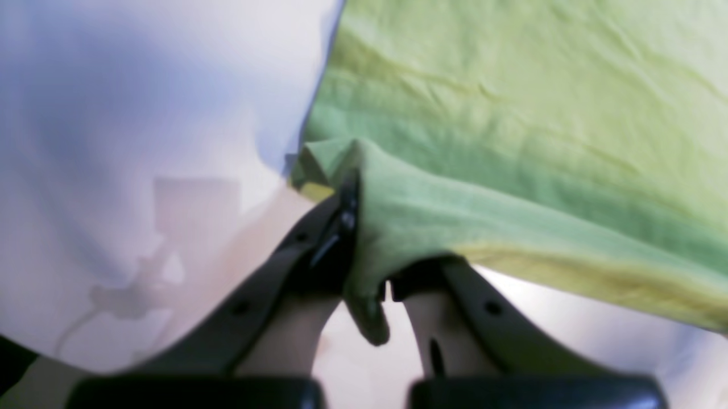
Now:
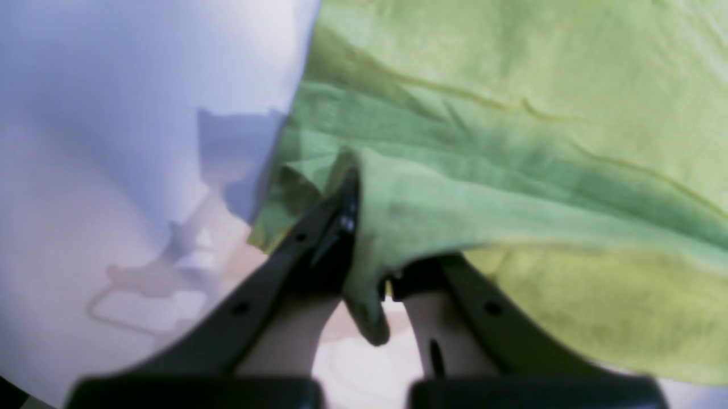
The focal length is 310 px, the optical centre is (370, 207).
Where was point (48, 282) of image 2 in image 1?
[65, 206]
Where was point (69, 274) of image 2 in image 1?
[90, 197]
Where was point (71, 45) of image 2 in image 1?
out of view
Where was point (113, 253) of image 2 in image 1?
[142, 173]
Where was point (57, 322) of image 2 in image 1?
[65, 249]
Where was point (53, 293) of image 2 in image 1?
[68, 218]
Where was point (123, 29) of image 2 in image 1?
out of view
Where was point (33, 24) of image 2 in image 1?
out of view
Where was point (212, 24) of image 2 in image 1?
out of view
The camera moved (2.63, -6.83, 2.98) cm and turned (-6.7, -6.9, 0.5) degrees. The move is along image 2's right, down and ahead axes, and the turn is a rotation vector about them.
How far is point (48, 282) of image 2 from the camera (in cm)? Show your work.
Same point in image 1: (65, 206)
Lens distortion: too large to triangulate
Estimated depth: about 18.3 cm
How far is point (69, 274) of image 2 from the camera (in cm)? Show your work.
Same point in image 1: (90, 197)
Lens distortion: small
With the camera's turn undone = (90, 197) rotated by (6.7, 6.9, -0.5) degrees = (149, 165)
Disparity in y = 165 - 274 = -109 px
Pixels from centre = 165 - 207 = -42 px
Depth = (focal length * move down - pixels from centre * move ahead) / disparity = (310 * (-6.83) - (-42) * 2.98) / (-109) = (-2117.3 - (-125.16)) / (-109) = -1992.14 / (-109) = 18.3 cm
